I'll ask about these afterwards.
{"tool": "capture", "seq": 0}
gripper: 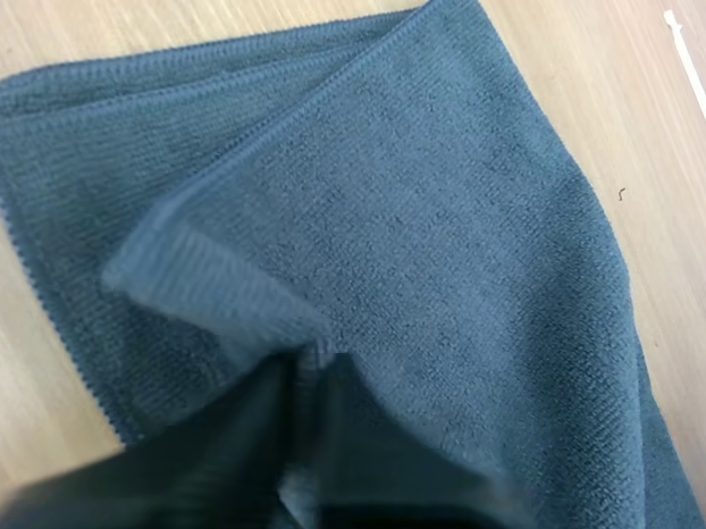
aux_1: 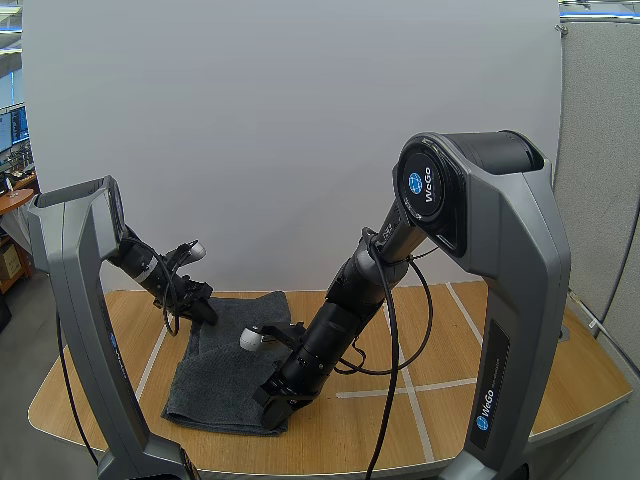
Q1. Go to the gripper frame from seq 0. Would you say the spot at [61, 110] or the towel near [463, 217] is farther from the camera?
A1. The towel near [463, 217], it's more distant.

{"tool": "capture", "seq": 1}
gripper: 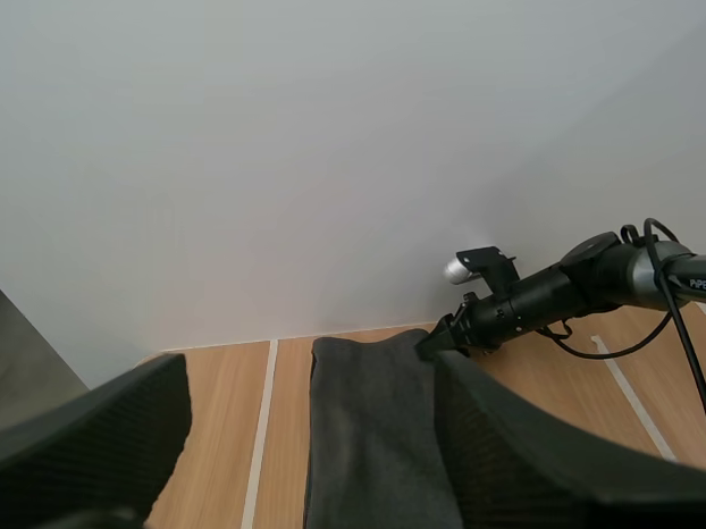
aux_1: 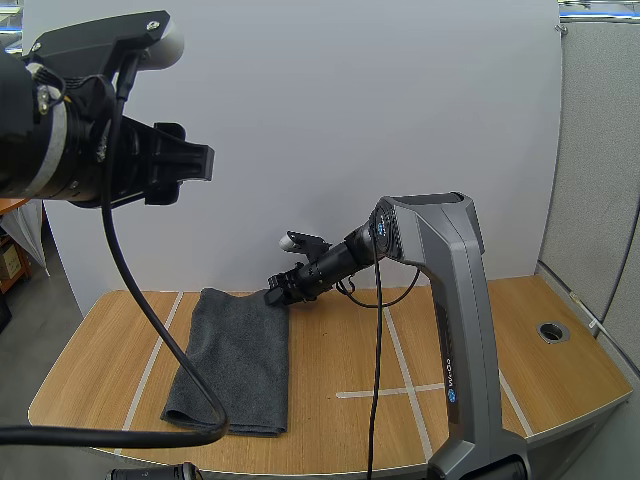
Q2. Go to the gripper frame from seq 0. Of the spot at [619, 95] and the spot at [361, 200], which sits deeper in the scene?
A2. Probably the spot at [619, 95].

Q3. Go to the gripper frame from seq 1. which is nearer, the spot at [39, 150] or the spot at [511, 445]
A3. Looks like the spot at [511, 445].

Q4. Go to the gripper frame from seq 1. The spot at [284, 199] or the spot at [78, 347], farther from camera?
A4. My answer is the spot at [78, 347].

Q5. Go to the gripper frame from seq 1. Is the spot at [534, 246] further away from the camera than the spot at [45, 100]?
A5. Yes

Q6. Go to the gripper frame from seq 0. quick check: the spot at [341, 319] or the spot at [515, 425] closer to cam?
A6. The spot at [341, 319].

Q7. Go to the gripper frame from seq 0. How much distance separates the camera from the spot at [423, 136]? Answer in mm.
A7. About 171 millimetres from the camera.

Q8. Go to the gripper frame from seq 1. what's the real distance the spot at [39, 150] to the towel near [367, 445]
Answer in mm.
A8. They're about 482 millimetres apart.

